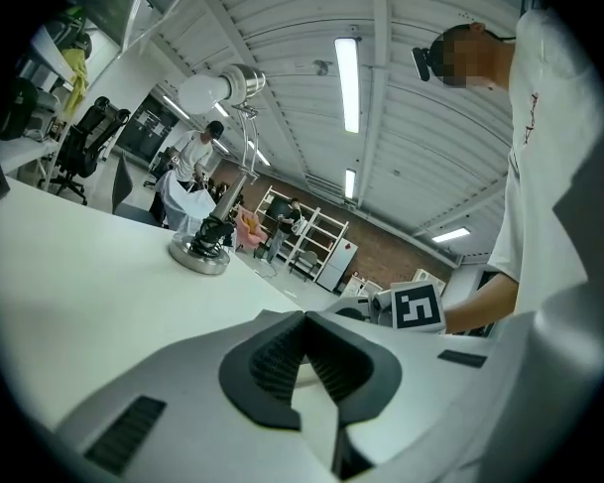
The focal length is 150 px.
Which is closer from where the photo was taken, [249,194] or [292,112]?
[292,112]

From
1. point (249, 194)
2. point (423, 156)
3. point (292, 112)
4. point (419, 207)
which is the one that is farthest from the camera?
point (249, 194)

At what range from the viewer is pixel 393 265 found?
3.971 m

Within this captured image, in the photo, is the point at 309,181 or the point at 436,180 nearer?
the point at 436,180

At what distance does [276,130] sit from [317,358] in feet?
13.558

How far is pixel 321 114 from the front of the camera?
6.701 ft

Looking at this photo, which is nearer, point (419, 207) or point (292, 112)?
point (292, 112)

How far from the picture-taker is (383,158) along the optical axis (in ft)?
7.359

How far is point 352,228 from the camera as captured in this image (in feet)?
14.235

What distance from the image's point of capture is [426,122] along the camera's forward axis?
3.835 ft

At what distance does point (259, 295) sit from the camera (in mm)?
361

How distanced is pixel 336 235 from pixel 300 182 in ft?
6.872

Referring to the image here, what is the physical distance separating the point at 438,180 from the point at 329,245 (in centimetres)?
310.2

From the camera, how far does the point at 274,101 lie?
6.901 ft

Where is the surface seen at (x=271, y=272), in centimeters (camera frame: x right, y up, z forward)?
(-64.1, -64.4, 305.3)

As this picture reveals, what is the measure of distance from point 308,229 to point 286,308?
4.137 metres

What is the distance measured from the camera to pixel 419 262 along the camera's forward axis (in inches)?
149.59

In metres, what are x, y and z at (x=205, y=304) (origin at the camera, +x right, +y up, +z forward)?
(-0.162, -0.108, 0.218)

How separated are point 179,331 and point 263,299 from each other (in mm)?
220

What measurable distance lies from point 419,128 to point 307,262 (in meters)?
3.507

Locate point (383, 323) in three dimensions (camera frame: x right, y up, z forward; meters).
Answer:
(0.109, -0.113, 0.174)

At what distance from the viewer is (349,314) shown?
21.1 centimetres

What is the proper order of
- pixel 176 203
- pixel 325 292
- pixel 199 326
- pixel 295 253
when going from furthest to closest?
pixel 295 253, pixel 325 292, pixel 176 203, pixel 199 326
